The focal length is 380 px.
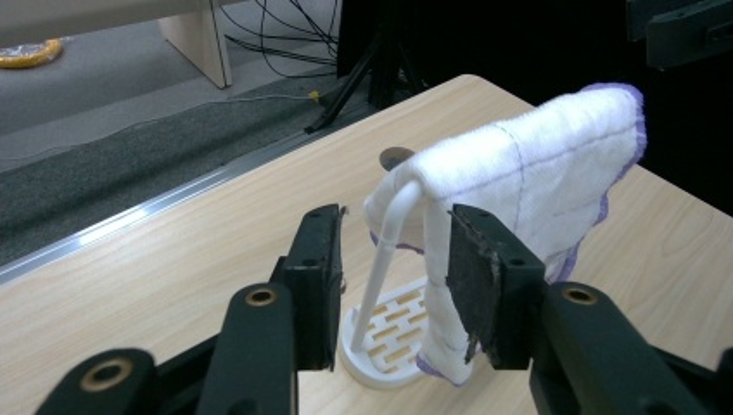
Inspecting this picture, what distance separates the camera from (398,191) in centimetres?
15.0

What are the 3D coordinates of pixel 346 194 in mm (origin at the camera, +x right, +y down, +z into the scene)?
(-21, -14, 391)

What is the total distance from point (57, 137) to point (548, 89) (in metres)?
1.61

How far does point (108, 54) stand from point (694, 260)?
2.10 m

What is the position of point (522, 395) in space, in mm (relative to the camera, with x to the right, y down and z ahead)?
(116, 139, 276)

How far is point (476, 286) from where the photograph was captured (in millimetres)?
84

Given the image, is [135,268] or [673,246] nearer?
[135,268]

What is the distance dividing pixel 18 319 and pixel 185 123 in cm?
127.7

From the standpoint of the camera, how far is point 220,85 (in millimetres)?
1582

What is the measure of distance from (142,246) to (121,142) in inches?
47.43

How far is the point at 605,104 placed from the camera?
169 mm

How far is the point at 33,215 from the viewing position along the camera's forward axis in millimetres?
1063

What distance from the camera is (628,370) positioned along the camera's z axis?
0.05 metres

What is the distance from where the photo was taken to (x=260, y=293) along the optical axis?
7.0cm

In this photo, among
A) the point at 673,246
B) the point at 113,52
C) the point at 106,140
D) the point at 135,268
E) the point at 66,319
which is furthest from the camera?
the point at 113,52

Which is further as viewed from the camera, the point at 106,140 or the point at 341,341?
the point at 106,140

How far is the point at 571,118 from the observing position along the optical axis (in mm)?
158

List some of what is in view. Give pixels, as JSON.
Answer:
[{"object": "curved white hoop", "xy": [391, 234]}]
